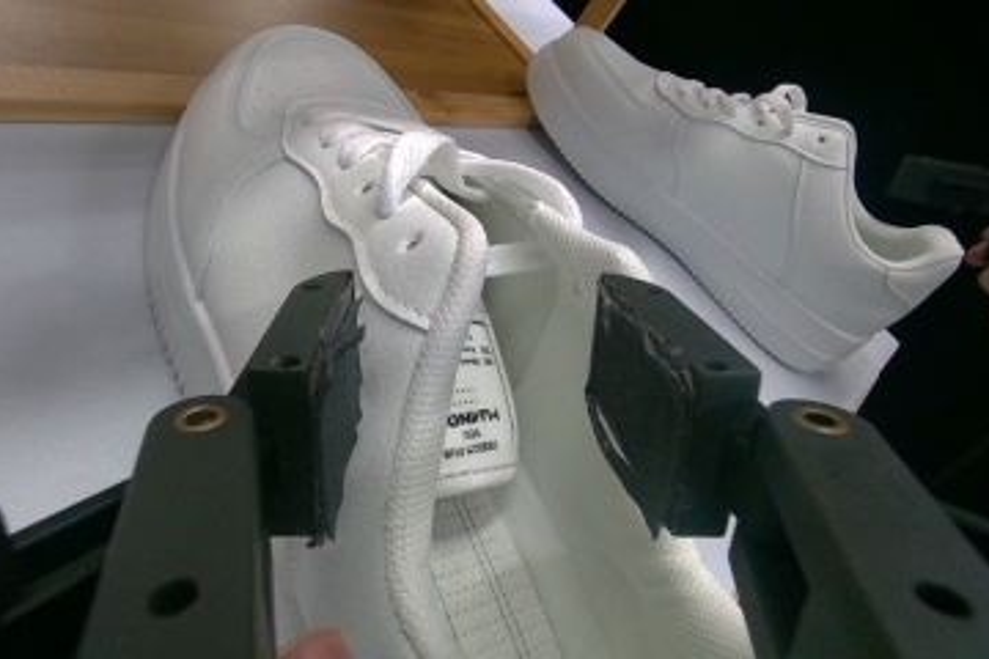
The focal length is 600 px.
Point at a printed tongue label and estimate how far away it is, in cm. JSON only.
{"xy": [476, 465], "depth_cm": 15.6}
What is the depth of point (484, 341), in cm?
17.0
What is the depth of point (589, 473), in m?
0.155
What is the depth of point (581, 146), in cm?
38.3
